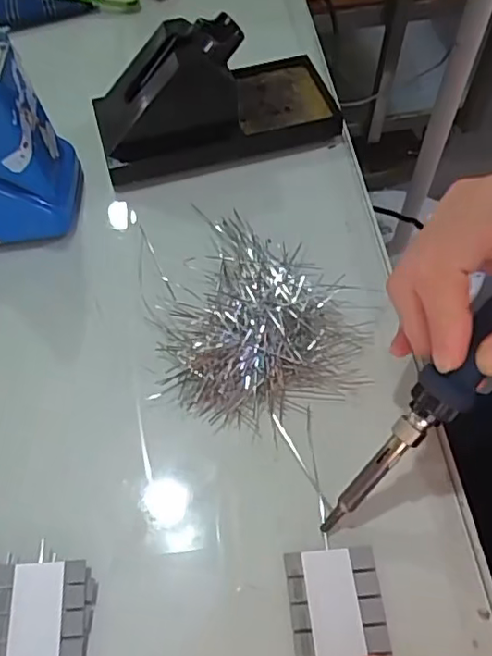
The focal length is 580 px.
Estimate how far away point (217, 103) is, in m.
0.348
